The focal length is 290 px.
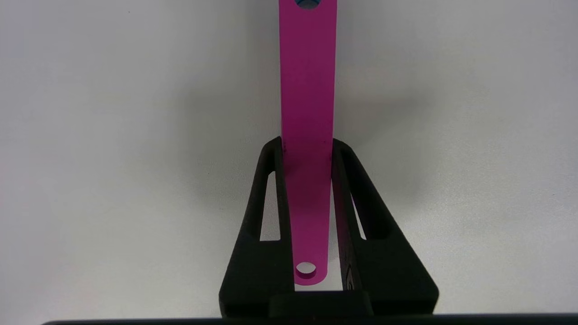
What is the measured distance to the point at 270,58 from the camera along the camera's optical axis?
116 millimetres

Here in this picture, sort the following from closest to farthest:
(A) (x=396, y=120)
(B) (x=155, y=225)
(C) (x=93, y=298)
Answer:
(A) (x=396, y=120)
(B) (x=155, y=225)
(C) (x=93, y=298)

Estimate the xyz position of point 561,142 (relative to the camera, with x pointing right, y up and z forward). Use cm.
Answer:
(11.0, 0.7, 11.6)

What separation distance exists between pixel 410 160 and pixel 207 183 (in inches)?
3.59

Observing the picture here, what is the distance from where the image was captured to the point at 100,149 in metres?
0.137

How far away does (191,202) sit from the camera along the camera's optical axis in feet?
0.461

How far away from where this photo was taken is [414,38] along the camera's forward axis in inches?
4.29

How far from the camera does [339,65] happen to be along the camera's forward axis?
0.375ft

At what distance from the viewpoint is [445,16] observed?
0.106m

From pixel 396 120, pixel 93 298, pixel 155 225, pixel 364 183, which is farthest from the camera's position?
pixel 93 298

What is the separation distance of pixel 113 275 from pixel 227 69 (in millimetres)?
131

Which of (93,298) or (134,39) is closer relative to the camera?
(134,39)

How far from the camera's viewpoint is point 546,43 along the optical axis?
105 millimetres

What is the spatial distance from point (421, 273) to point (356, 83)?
75 millimetres

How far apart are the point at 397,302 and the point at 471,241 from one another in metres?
0.093

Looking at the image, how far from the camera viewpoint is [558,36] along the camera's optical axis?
0.343ft

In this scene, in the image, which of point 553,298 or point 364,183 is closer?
point 364,183

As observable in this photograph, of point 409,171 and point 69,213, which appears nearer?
point 409,171

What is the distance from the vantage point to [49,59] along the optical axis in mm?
126

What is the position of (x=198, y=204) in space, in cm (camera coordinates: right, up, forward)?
(-4.2, -2.1, 14.0)

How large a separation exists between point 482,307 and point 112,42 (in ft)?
0.694

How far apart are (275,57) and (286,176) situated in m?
0.048

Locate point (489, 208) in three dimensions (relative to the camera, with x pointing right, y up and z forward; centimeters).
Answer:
(8.9, -2.1, 12.7)
